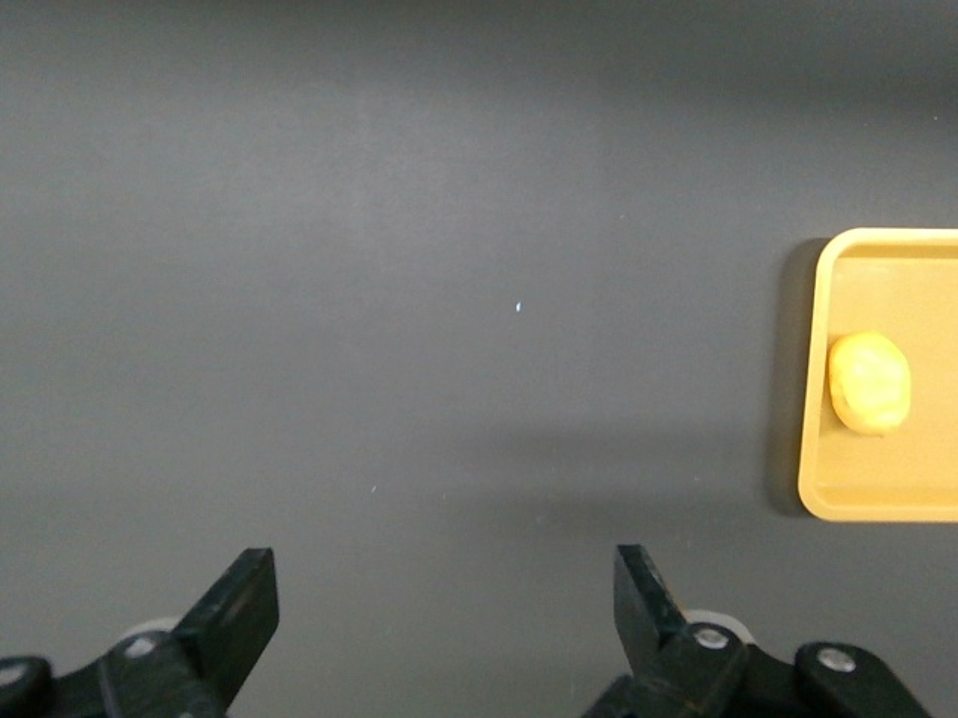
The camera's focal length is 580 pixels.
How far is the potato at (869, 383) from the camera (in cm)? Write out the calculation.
Actual span ~ 8.8 cm
Endpoints: (869, 332), (869, 434)
Apparent span = 434 - 332 = 102 px
Depth = focal length * actual span / apparent span = 580 * 8.8 / 102 = 50.0 cm
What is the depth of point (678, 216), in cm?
51.6
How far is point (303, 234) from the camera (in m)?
0.517
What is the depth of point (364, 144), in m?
0.506
